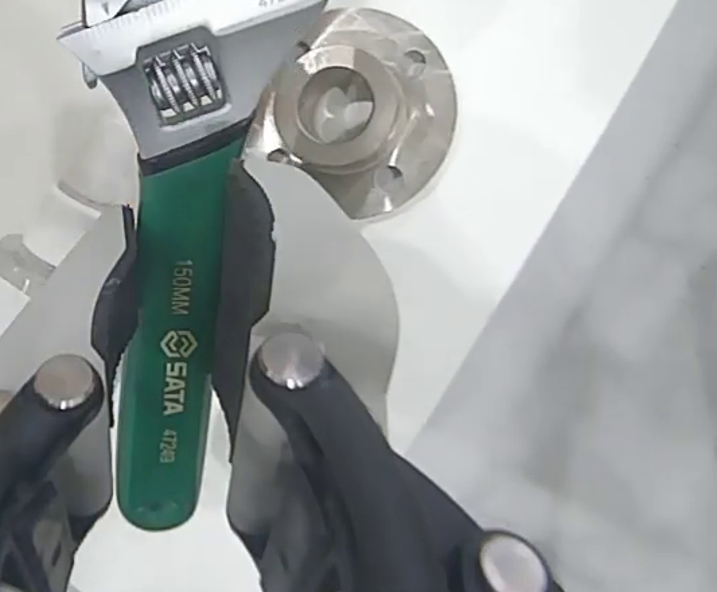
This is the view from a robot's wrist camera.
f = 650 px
The depth of pixel [571, 472] minus the depth of the round metal flange at [359, 109] comes out to 654 mm.
A string stretched from pixel [587, 451] to the round metal flange at [359, 109] would measure 727 mm.
The depth of pixel [643, 428] is 800 mm.
Going straight from pixel [643, 428] to pixel [571, 472] covers 91 mm.
The picture puts pixel [478, 463] at a depth of 817 mm.
From the lens, pixel [513, 385] is about 804 mm away.
The scene depth at pixel [593, 483] is 810 mm.
